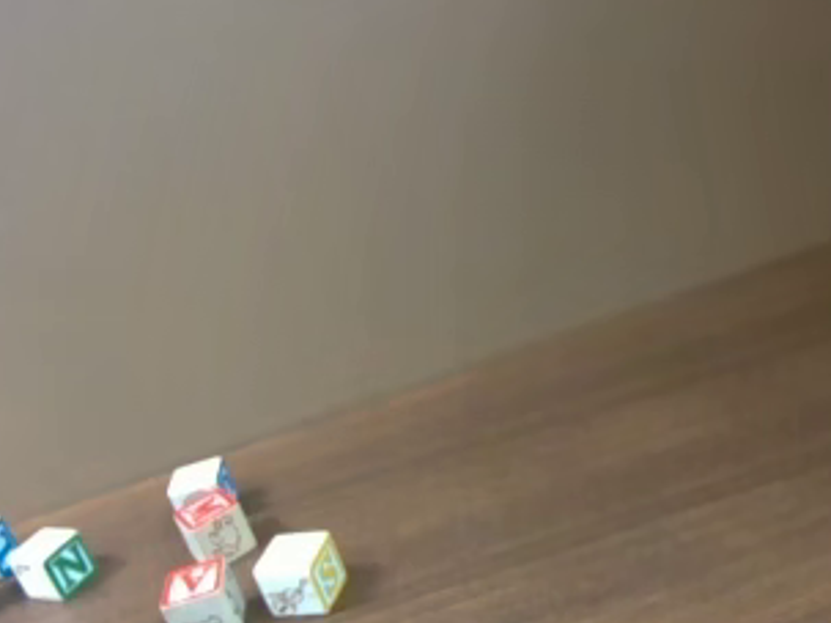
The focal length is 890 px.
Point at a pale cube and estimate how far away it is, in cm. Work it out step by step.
Pixel: (297, 572)
Edges: (256, 579), (344, 569)
Apparent size = √((344 − 256)² + (579 − 569)²) = 89 px
True size ≈ 4.2 cm
Depth = focal length × true size ÷ apparent size = 890 × 4.2 ÷ 89 = 42.0 cm
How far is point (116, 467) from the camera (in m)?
0.624
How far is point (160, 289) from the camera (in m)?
0.585
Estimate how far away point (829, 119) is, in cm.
64.3
